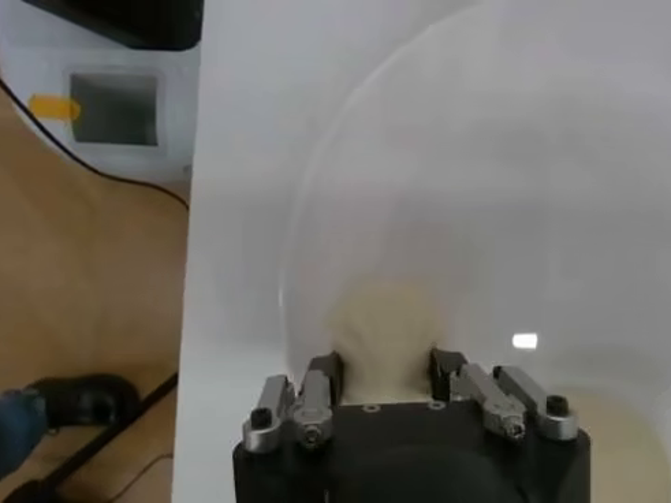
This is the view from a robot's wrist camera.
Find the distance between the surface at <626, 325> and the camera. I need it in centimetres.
Around 23.4 cm.
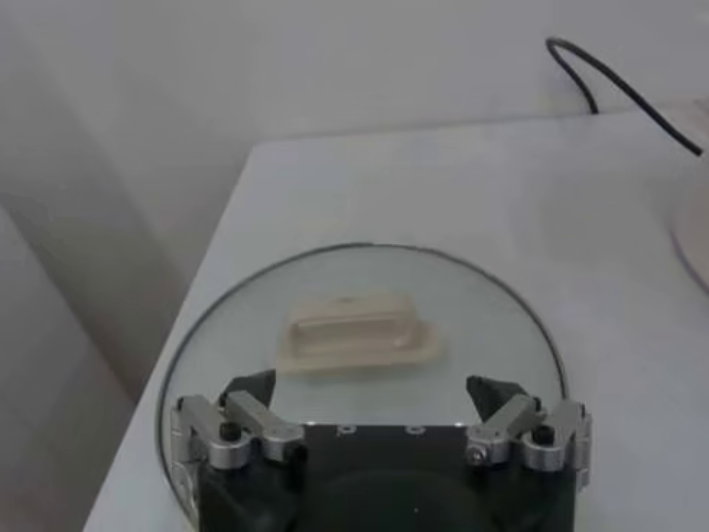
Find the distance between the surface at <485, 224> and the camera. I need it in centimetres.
Around 46.6 cm.
